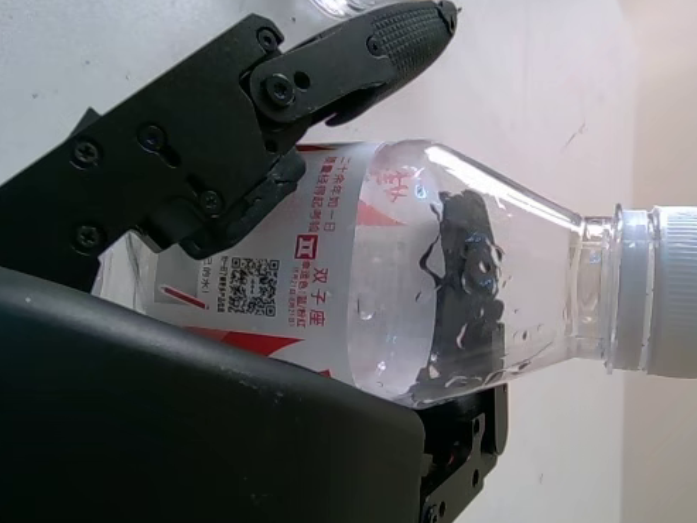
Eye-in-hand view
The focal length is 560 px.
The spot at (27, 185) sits 71 mm from the camera.
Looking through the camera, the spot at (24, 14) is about 184 mm away.
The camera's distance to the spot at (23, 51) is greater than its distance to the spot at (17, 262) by 113 mm.
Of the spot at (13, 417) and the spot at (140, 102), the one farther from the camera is the spot at (140, 102).
